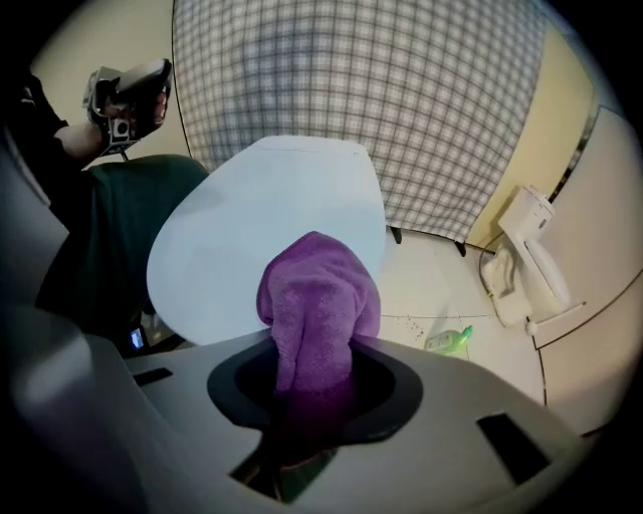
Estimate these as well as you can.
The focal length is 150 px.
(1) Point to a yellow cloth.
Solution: I don't see the yellow cloth anywhere in the frame.
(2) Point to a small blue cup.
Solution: I don't see the small blue cup anywhere in the frame.
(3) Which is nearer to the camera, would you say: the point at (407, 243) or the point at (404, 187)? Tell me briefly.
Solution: The point at (404, 187) is closer to the camera.
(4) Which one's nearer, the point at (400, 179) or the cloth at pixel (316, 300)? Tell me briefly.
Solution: The cloth at pixel (316, 300) is closest.
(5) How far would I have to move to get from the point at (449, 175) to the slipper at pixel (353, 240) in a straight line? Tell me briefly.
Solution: This image doesn't seem to have a slipper in it.
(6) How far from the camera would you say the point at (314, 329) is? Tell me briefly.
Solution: About 3.4 inches from the camera.
